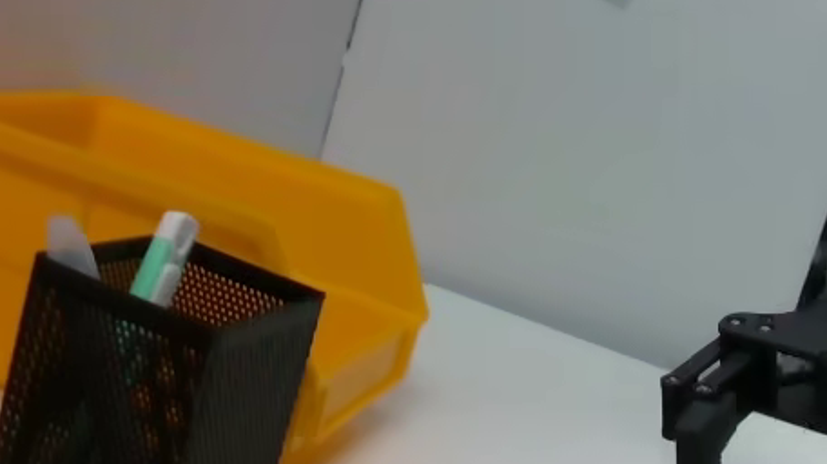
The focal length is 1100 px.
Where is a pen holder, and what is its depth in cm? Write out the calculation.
Location: (129, 444)
Endpoints: (8, 379), (280, 455)
Size in pixels = √((280 - 8)² + (455 - 379)²) = 282 px
Real size ≈ 9.8 cm
Distance = focal length · real size / size in pixels = 1100 · 9.8 / 282 = 38.2 cm
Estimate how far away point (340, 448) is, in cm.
54.2
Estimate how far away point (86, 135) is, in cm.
60.1
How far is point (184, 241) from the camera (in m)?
0.399
